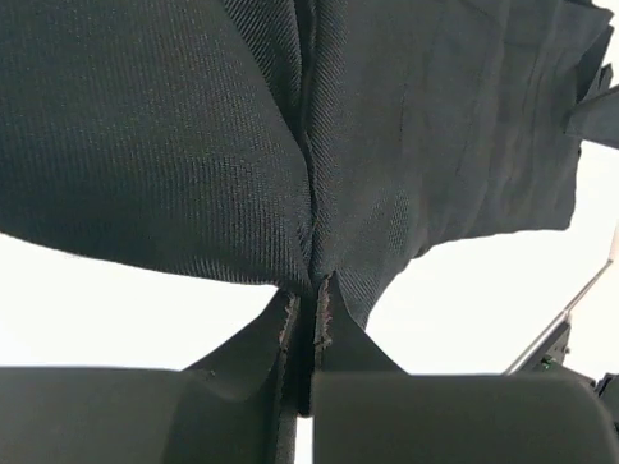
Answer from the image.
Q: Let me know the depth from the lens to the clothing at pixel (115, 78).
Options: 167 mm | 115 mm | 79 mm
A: 115 mm
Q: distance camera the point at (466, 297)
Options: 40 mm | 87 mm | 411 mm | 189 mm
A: 411 mm
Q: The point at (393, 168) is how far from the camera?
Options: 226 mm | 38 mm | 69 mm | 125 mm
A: 226 mm
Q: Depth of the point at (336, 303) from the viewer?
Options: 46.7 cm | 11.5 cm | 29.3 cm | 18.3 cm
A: 11.5 cm
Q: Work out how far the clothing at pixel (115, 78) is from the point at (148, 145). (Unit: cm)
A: 1.6 cm.
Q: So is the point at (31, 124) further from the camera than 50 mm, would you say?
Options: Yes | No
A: Yes
